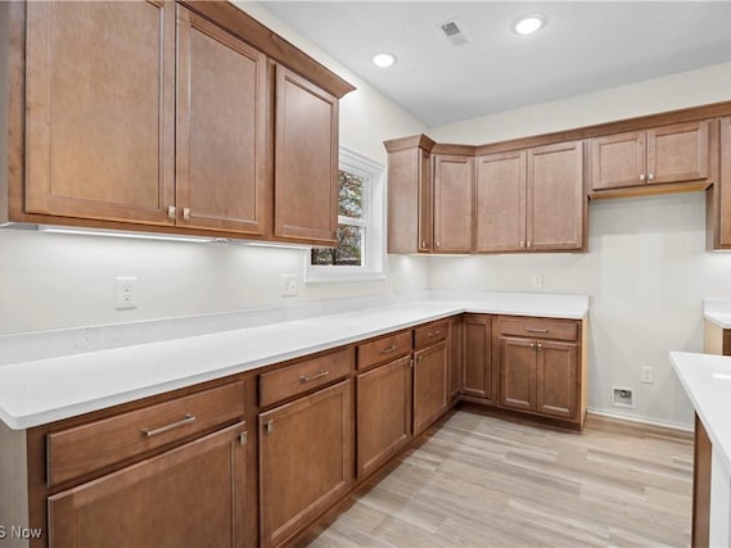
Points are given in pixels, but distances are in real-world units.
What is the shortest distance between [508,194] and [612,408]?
2.03m

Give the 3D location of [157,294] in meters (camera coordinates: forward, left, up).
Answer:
(1.79, 0.94, -0.09)

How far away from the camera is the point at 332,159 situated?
2.30 metres

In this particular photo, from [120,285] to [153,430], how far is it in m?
0.75

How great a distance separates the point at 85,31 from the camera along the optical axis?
131 centimetres

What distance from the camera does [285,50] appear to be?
196cm

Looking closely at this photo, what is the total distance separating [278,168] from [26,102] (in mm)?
960

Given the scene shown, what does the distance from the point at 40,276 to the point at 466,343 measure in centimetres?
279

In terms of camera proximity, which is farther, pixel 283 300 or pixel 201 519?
pixel 283 300

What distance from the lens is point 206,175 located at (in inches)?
65.1

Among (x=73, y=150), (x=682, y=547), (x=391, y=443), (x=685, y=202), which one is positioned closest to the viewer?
(x=73, y=150)

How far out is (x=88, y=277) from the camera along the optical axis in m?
1.58

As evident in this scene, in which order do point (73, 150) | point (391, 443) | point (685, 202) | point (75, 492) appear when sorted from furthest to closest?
point (685, 202) > point (391, 443) > point (73, 150) > point (75, 492)

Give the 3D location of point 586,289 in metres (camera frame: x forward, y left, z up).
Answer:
(3.27, -1.93, -0.13)

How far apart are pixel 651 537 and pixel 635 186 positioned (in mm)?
2264

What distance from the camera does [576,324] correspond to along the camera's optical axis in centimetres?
278

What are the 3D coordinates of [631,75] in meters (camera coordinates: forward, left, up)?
(2.91, -2.07, 1.55)

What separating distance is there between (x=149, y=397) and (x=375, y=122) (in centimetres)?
277

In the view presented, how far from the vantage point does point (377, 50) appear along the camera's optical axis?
267cm

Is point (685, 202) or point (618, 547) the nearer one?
point (618, 547)

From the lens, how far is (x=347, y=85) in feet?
7.56

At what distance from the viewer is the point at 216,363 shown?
1394 millimetres
